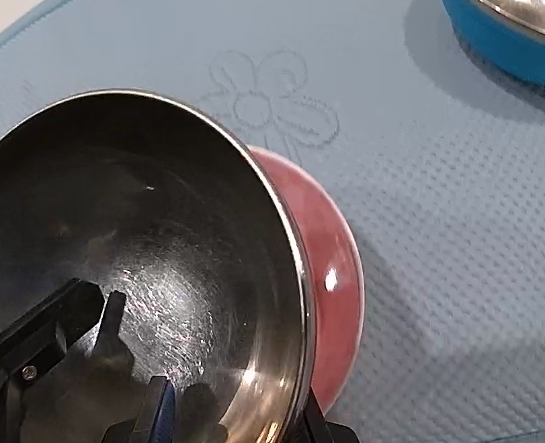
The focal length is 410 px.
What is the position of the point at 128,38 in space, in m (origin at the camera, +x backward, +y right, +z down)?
(-0.308, -0.113, -0.156)

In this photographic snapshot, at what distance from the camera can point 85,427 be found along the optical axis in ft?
0.428

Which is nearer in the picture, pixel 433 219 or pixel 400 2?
pixel 433 219

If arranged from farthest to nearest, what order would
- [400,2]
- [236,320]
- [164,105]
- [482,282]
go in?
[400,2] > [482,282] > [236,320] > [164,105]

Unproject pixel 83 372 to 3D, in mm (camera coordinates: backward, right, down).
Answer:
(-141, -73, 57)

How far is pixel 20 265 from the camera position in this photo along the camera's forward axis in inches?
5.35

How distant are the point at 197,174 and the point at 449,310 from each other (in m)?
0.135

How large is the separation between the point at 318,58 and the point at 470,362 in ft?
0.628

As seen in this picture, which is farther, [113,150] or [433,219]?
[433,219]

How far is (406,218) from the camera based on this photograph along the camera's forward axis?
0.669ft

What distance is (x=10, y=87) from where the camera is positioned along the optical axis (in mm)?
352

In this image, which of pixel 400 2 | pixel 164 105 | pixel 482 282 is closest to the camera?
pixel 164 105

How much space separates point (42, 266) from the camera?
0.140 meters

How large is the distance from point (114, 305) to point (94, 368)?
0.087ft

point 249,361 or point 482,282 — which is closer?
point 249,361

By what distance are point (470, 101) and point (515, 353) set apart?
134 millimetres

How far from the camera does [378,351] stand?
190 mm

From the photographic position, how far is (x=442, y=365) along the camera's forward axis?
0.178 meters

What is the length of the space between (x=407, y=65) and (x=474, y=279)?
127mm

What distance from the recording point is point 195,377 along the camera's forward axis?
0.133 metres

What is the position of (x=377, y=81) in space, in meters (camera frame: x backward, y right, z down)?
(-0.230, 0.062, -0.083)

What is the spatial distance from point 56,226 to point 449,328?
17.7 centimetres

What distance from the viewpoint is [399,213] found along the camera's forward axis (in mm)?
206
